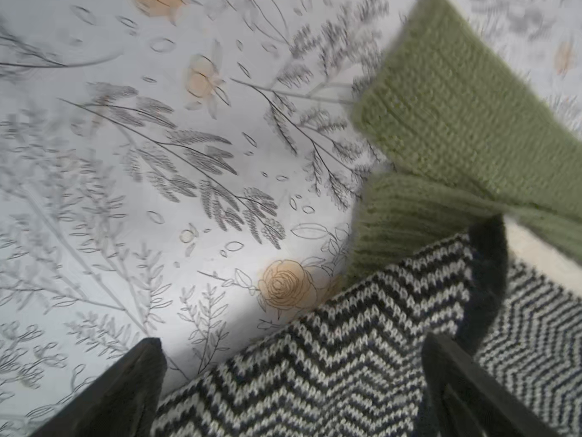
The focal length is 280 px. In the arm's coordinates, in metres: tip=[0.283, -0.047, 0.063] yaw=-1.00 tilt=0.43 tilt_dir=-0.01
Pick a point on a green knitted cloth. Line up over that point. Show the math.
Green knitted cloth: pixel (480, 149)
Where the gripper would land: (262, 277)
Error right in the picture ~ 0.126 m
Error up in the picture ~ 0.062 m
Picture right, in the arm's axes = (cos(yaw), sin(yaw)) = (cos(-1.00), sin(-1.00)) = (0.540, -0.841)
Picture up, in the arm's axes = (-sin(yaw), cos(yaw)) = (0.841, 0.540)
Move = error right * picture right + error up * picture up = 0.126 * (0.540, -0.841) + 0.062 * (0.841, 0.540) = (0.120, -0.072) m
Target = tip + move = (0.283, -0.047) + (0.120, -0.072) = (0.403, -0.119) m
Distance to move = sqrt(0.120**2 + (-0.072)**2) = 0.140 m
Lined up already (within 0.02 m)? 0.140 >= 0.02, so no
